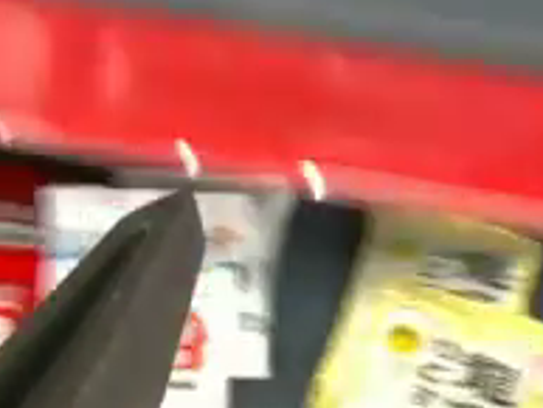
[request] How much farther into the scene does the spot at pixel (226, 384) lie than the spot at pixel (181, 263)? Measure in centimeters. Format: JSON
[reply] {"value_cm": 52.3}
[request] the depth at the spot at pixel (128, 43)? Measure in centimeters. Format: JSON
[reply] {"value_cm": 26.0}
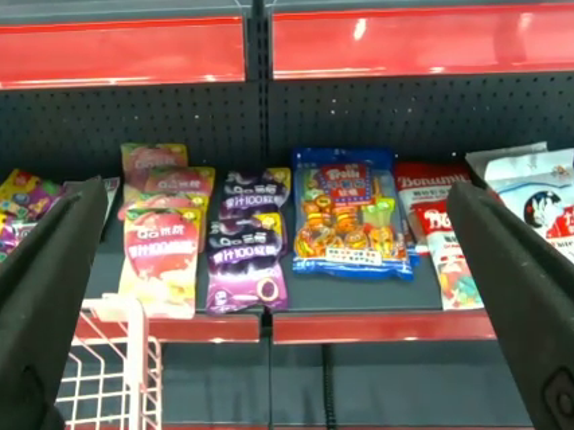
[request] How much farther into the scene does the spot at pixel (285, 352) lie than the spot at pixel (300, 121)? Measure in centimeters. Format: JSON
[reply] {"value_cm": 22.7}
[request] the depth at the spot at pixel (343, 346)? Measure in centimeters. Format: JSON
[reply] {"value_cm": 93.8}
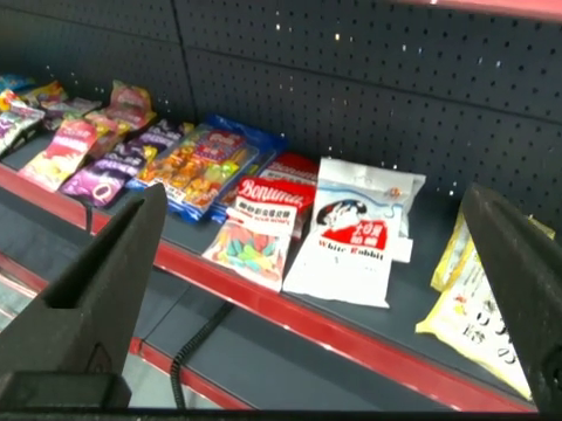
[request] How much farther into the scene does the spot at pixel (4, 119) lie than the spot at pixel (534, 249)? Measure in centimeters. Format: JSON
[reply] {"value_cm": 71.1}
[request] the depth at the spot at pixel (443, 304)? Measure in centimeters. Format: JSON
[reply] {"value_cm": 47.6}
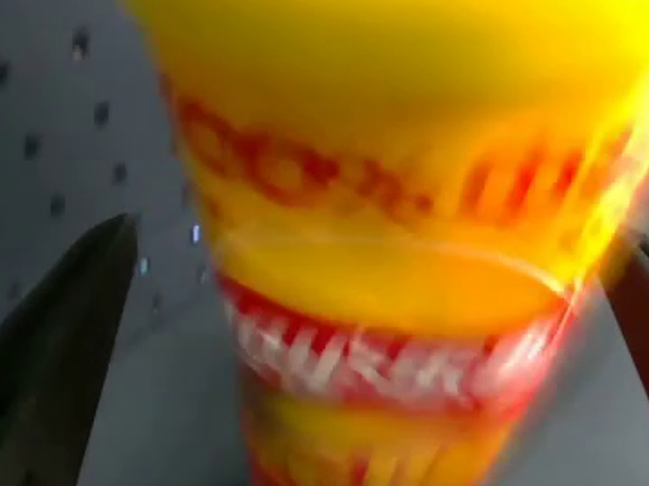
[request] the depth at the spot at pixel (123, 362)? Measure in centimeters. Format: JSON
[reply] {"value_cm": 25.6}
